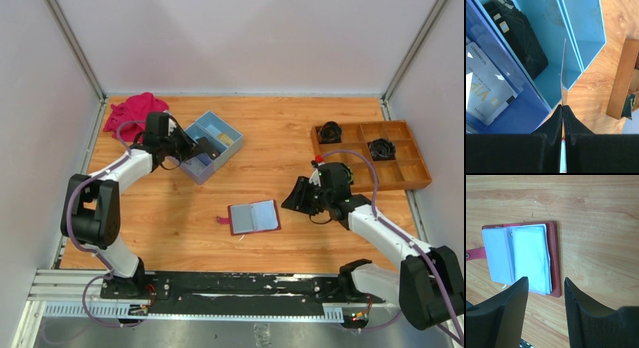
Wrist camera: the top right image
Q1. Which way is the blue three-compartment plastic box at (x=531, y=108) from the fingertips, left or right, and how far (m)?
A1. Maybe 0.043 m to the left.

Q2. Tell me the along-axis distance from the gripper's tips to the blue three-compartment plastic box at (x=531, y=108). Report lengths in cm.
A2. Approximately 2.9 cm.

